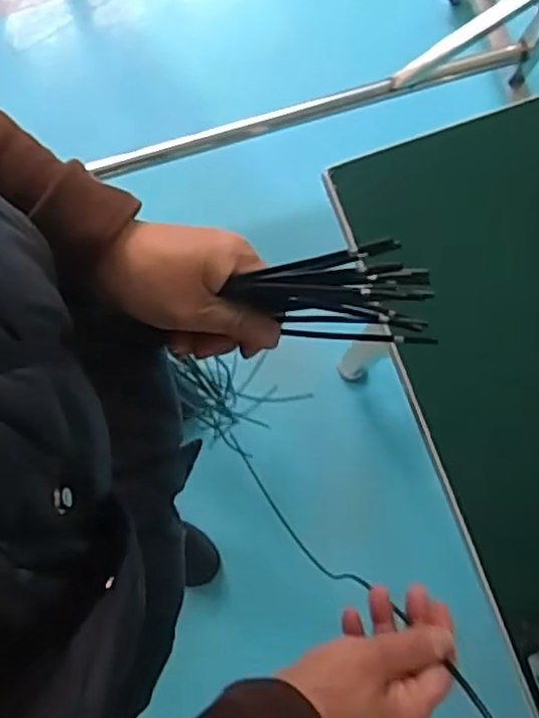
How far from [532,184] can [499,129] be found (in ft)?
0.169

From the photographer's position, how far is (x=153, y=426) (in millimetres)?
427

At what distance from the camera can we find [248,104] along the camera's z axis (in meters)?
1.357

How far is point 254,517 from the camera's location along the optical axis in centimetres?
116.4

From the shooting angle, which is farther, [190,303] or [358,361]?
[358,361]

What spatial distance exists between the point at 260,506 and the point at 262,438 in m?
0.110

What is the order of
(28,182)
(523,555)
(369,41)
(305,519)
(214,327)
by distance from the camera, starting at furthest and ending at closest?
(369,41) > (305,519) > (523,555) > (214,327) > (28,182)

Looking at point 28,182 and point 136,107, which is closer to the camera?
point 28,182

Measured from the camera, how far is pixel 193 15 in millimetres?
1368

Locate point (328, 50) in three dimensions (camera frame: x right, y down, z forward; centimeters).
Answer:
(12.2, -63.5, 136.8)

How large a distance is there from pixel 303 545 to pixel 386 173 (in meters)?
0.728

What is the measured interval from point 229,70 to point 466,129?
95.7 centimetres

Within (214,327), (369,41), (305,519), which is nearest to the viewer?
(214,327)

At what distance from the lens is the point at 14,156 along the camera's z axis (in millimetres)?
335

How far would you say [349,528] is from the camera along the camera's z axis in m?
1.122

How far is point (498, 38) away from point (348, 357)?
59.3 cm

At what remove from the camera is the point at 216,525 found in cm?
118.7

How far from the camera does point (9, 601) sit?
168mm

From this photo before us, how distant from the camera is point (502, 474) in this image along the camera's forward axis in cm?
53.3

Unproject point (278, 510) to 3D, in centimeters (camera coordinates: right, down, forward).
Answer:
(1.4, 23.8, 114.9)

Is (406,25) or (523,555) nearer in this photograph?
(523,555)

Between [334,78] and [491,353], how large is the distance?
3.286 feet

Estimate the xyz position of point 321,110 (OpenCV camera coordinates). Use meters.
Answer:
(0.091, -0.433, 1.162)
